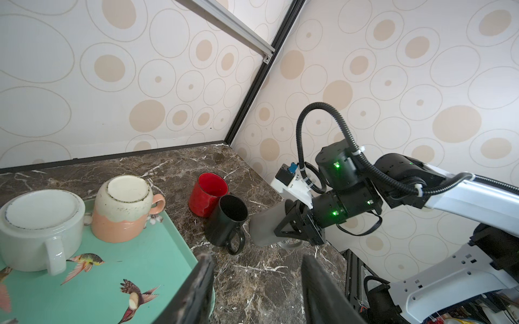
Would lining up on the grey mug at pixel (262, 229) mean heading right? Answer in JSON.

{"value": true}

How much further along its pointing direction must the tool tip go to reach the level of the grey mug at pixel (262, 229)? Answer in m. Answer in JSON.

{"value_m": 0.247}

